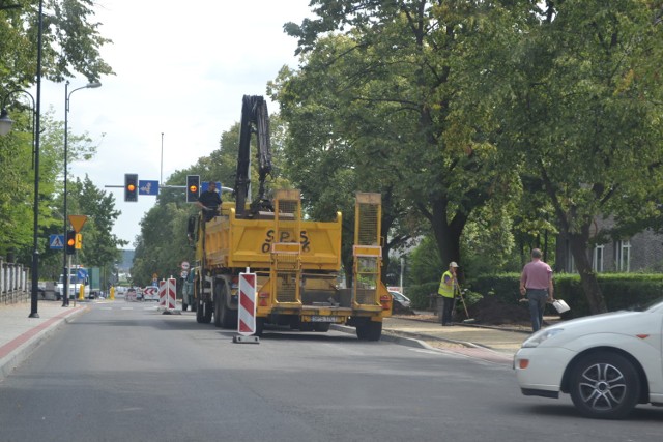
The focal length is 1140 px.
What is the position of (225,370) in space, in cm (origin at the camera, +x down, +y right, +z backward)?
(203, -144, -1549)

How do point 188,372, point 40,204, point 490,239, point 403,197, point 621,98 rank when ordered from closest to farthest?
point 188,372
point 621,98
point 403,197
point 490,239
point 40,204

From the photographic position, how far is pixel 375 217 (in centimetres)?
2475

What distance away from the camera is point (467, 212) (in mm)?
33594

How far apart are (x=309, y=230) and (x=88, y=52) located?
7920 mm

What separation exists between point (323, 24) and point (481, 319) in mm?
9552

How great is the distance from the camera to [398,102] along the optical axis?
35688 mm

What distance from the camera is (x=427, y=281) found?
55625 mm

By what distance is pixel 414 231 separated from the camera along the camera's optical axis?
48.9 m

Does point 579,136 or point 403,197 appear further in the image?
point 403,197

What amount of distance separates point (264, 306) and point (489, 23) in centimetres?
774

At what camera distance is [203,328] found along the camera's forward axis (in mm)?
28234

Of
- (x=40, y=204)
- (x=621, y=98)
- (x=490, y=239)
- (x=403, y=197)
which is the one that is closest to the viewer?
(x=621, y=98)

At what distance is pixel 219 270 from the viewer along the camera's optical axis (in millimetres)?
27828

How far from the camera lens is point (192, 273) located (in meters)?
37.7

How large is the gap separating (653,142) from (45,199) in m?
46.2

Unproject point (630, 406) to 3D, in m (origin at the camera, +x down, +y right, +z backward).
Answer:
(1.78, 2.86, -10.93)

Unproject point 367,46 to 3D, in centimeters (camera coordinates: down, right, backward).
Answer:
(-528, 108, -3438)

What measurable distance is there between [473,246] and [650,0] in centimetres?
2998

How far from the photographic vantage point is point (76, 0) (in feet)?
91.8

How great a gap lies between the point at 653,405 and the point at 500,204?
19.4 m

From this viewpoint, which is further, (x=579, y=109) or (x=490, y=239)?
(x=490, y=239)
